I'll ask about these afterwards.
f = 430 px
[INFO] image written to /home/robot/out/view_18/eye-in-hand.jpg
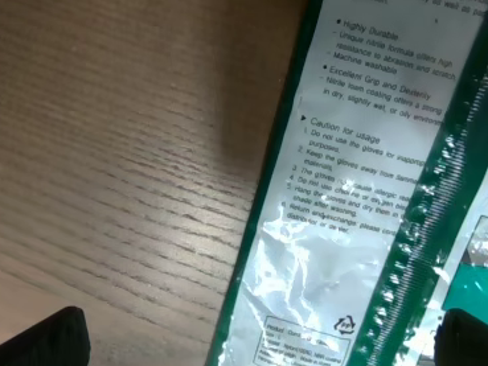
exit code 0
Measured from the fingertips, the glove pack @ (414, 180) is 86 millimeters away.
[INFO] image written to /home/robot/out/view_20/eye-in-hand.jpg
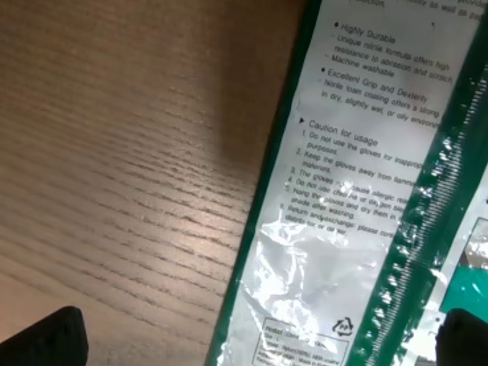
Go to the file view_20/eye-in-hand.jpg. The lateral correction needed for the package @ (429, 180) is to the right.
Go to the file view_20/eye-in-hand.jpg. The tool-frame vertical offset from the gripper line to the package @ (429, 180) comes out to 7 millimeters up.
